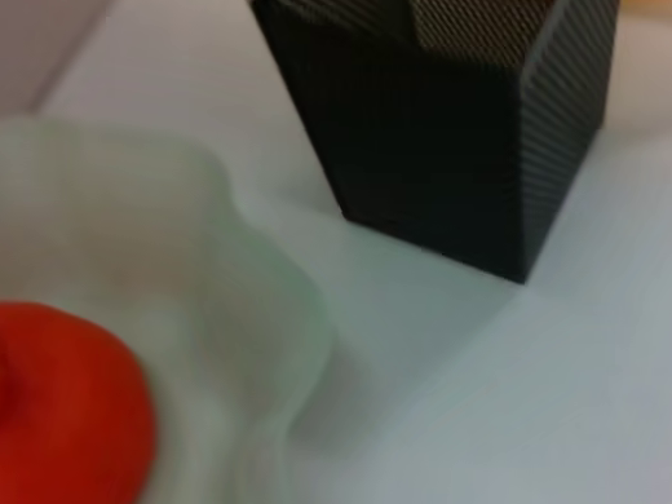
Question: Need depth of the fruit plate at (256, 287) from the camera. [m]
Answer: Roughly 0.241 metres.

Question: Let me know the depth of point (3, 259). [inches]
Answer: It's roughly 11.1 inches from the lens.

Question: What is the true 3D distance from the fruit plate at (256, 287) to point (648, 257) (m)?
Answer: Straight line: 0.127 metres.

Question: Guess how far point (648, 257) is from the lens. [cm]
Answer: Roughly 25.8 centimetres.

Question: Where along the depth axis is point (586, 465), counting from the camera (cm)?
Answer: It's roughly 23.4 centimetres from the lens.

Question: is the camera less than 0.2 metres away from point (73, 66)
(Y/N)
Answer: N

